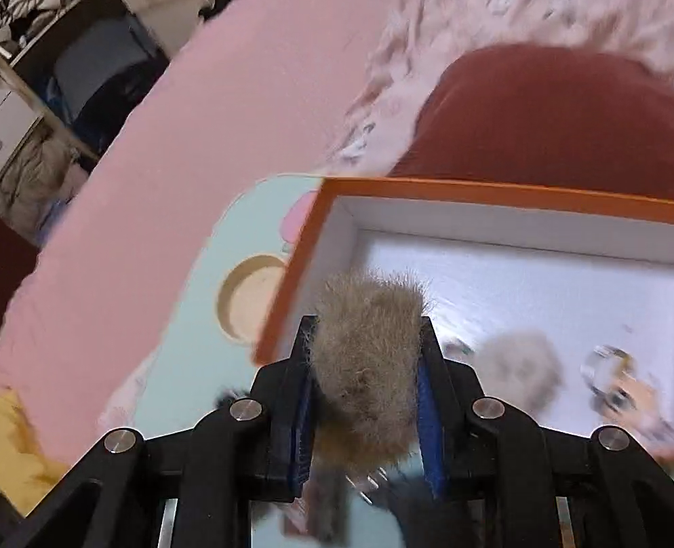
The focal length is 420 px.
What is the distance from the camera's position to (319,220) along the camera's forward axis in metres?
0.259

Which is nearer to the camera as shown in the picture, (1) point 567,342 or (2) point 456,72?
(1) point 567,342

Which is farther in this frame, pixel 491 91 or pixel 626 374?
pixel 491 91

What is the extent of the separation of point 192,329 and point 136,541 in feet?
0.974

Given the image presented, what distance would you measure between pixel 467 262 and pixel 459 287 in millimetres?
19

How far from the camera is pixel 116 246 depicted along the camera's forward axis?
0.687 m

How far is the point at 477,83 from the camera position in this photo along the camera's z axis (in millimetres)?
296

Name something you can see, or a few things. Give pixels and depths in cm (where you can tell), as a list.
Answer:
- small keyring toy (625,390)
- brown furry ball (367,374): 9.7 cm
- pale fluffy ball (520,367)

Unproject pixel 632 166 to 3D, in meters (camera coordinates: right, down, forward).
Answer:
(0.204, -0.069, 0.229)

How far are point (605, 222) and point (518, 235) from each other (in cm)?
5.6

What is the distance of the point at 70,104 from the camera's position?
1346mm

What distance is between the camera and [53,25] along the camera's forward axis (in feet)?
4.116

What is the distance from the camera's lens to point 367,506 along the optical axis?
0.733 feet

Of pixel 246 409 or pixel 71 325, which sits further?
pixel 71 325

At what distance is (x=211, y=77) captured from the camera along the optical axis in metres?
0.837

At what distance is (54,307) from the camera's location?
2.276ft

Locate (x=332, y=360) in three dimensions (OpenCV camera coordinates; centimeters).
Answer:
(-0.1, 2.1, 9.8)

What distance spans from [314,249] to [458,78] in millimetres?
194
